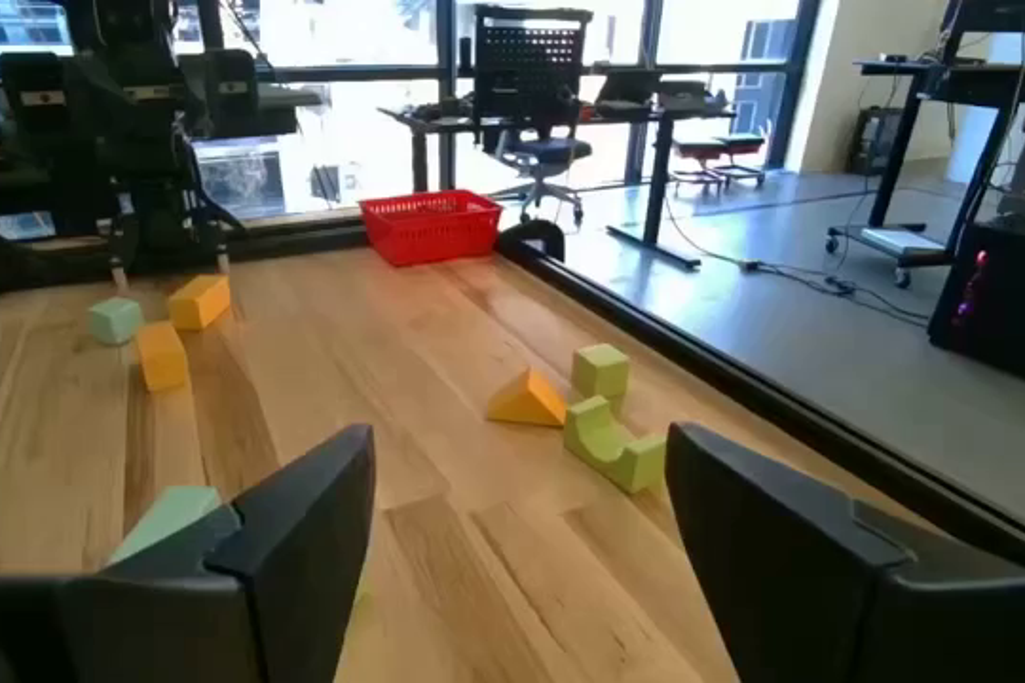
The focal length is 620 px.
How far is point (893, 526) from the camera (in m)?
0.067
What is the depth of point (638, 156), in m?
4.643
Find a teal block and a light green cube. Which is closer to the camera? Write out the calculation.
Teal block: at (118, 319), depth ≈ 52.4 cm
Light green cube: at (598, 361), depth ≈ 44.8 cm
Depths: 44.8 < 52.4
Closer to the camera: light green cube
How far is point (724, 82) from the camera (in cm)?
490.9
